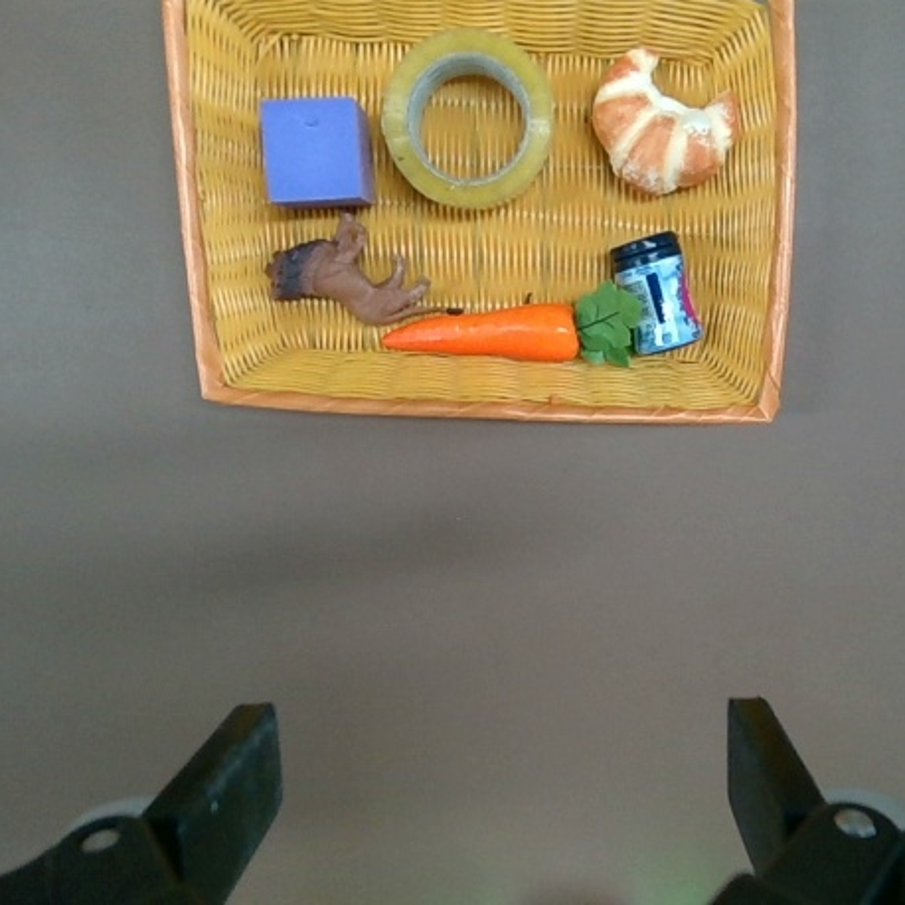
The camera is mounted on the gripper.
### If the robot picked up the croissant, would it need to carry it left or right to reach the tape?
left

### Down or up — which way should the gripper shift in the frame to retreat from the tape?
down

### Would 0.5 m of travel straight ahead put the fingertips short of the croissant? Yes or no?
no

